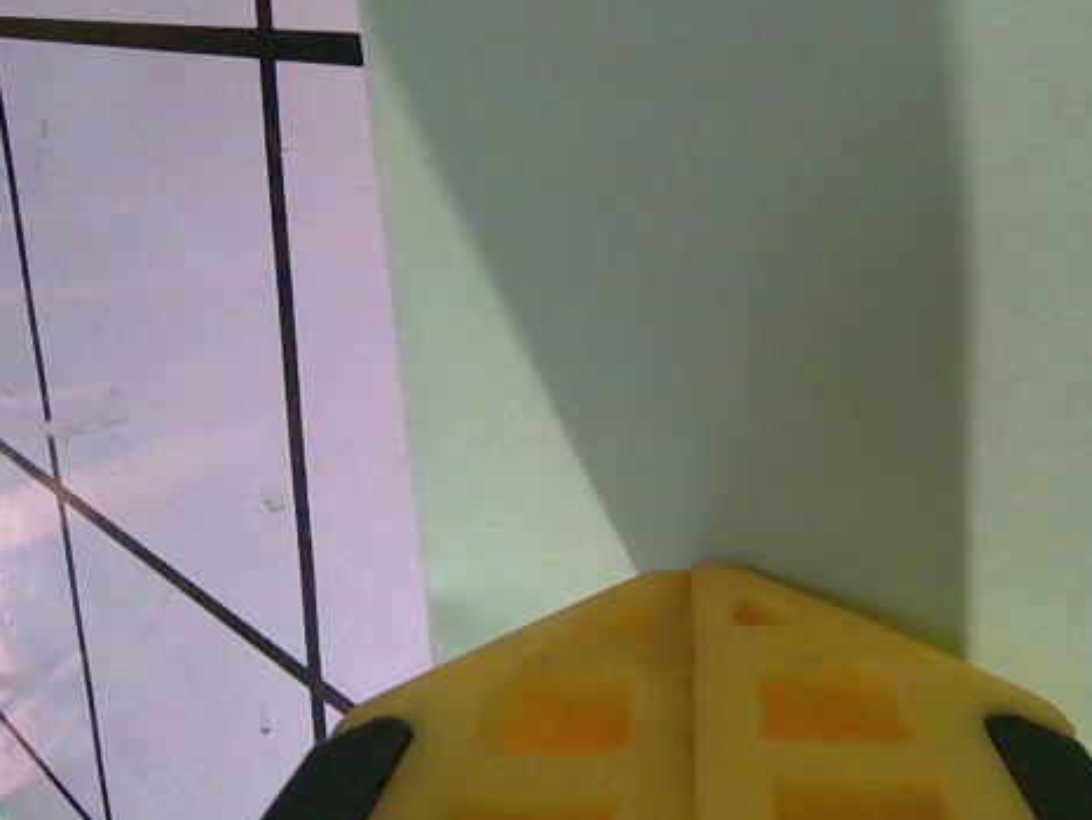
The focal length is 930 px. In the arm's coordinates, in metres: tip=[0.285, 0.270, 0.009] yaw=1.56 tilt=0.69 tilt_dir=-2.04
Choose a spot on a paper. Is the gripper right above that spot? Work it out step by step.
Paper: at (626, 59)
Where the gripper would land: (703, 612)
Offset right in the image ≈ -0.007 m
Offset up in the image ≈ 0.055 m
Image right, in the arm's axes = (cos(yaw), sin(yaw)) = (cos(1.56), sin(1.56)) = (0.011, 1.000)
Image up, in the arm's axes = (-sin(yaw), cos(yaw)) = (-1.000, 0.011)
Move = offset right × image right + offset up × image up = -0.007 × (0.011, 1.000) + 0.055 × (-1.000, 0.011) = (-0.055, -0.006) m
New position = tip + move = (0.285, 0.270) + (-0.055, -0.006) = (0.230, 0.264) m
Distance to move = √((-0.055)² + (-0.006)²) = 0.055 m
Lined up (within 0.02 m)? 0.055 ≥ 0.02, so no
